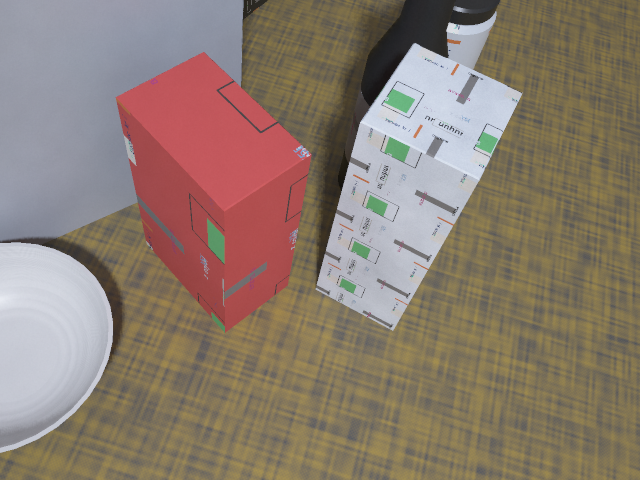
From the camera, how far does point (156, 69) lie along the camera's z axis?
1.411ft

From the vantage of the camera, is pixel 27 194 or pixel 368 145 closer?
pixel 368 145

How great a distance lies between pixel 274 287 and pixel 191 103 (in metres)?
0.169

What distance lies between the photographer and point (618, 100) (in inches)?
26.31

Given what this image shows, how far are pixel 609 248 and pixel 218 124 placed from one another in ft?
1.246

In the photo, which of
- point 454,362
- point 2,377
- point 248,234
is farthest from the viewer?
point 454,362

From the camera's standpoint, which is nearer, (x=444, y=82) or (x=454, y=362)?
(x=444, y=82)

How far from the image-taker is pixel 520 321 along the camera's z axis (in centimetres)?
52.3

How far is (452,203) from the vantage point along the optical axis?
356 mm

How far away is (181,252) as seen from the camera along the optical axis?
45.2cm

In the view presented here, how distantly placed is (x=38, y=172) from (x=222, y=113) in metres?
0.154

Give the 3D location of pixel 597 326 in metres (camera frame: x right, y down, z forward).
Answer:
(0.227, 0.071, 0.530)

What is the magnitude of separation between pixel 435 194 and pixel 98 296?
246mm

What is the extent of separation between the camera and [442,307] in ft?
1.709

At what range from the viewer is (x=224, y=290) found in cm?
42.4

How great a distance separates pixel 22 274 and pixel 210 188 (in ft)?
0.673

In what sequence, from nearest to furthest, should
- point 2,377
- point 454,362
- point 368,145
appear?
point 368,145 < point 2,377 < point 454,362

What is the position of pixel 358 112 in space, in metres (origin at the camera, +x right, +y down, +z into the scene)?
(0.029, -0.096, 0.486)

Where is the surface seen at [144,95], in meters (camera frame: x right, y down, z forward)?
(-0.102, -0.084, 0.374)

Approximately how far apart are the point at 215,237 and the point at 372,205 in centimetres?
9.6

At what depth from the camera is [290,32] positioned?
2.163ft

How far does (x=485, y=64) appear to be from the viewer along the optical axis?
0.671 meters
